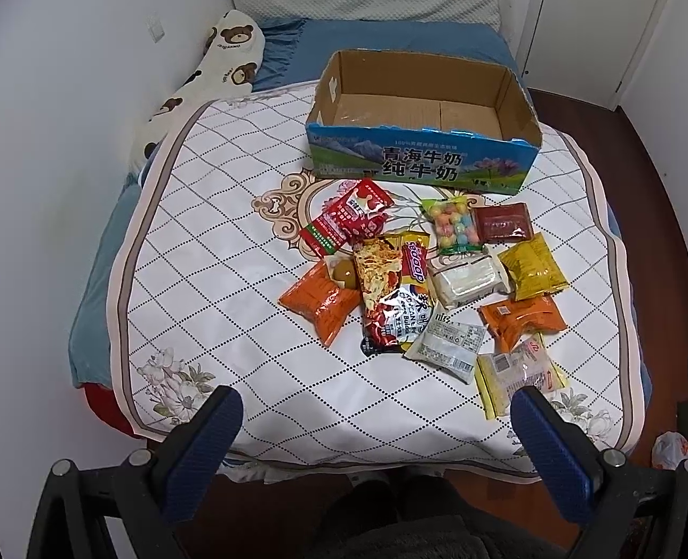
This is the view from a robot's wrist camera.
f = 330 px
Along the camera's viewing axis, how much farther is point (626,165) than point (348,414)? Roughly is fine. 960 mm.
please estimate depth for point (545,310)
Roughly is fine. 412 mm.
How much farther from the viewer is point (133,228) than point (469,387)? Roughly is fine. 77 mm.
